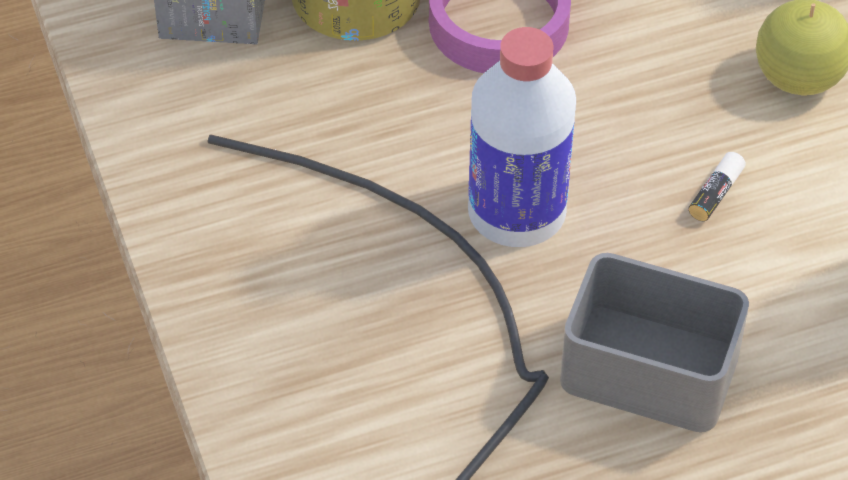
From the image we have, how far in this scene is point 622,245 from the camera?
4.477 ft

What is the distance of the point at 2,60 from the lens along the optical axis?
91.29 inches

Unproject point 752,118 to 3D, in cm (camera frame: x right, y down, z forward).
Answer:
(20.9, -7.7, 142.9)

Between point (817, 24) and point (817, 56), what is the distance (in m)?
0.021

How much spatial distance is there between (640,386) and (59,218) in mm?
1046

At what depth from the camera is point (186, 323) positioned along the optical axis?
1.327 meters

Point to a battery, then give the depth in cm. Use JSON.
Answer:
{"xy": [716, 186], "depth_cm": 137.5}

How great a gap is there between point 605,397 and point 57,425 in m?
0.876

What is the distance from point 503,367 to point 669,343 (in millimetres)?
99

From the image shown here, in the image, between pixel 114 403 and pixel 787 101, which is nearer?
pixel 787 101

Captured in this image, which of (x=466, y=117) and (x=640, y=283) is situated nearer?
(x=640, y=283)

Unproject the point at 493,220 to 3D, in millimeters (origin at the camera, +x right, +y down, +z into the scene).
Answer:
(42, -12, 1350)

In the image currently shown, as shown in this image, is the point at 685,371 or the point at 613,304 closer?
the point at 685,371

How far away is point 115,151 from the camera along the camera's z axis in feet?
4.622

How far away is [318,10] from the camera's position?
57.01 inches

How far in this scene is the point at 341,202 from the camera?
4.542ft

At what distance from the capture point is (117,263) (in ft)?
7.075

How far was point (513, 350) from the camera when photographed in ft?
4.298
